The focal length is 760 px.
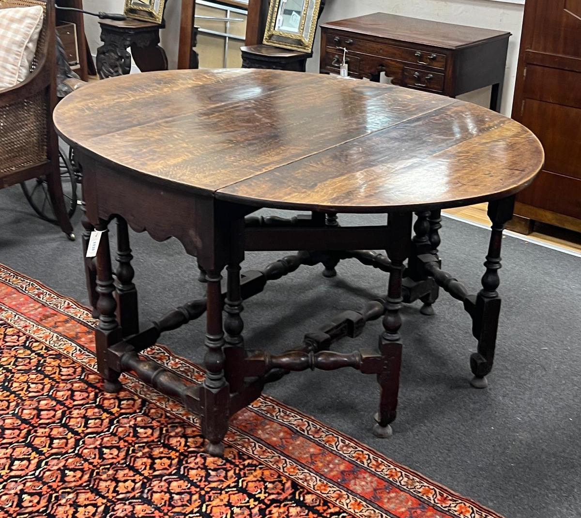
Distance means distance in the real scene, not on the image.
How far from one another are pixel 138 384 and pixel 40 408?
30cm

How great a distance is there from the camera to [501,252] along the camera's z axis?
3367mm

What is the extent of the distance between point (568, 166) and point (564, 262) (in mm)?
429

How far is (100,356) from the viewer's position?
2.29 metres

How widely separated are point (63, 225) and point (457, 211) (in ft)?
6.32

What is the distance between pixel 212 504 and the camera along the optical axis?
1.86 metres

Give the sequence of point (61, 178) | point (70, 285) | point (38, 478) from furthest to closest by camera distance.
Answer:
point (61, 178) → point (70, 285) → point (38, 478)

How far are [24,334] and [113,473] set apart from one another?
2.79 feet

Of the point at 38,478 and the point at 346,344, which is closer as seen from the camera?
the point at 38,478

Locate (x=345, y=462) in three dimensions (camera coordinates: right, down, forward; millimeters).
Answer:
(148, 543, 2023)

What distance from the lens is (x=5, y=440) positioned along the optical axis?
6.80ft

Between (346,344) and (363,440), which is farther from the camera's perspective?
(346,344)

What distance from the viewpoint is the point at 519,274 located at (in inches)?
124

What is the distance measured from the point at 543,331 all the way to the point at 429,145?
1.00 m

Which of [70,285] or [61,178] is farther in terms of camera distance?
[61,178]

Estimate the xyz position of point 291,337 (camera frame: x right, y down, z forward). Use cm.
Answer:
(0, 27, 264)

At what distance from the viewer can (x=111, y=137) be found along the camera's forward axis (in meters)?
2.03

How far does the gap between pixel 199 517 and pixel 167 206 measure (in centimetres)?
76

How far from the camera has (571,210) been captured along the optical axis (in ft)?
11.2

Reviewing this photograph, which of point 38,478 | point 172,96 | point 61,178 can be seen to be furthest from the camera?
point 61,178

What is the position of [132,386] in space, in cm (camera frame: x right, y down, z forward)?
(-49, 39, 234)

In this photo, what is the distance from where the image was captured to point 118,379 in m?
2.34

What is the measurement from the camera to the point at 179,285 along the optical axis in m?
2.98
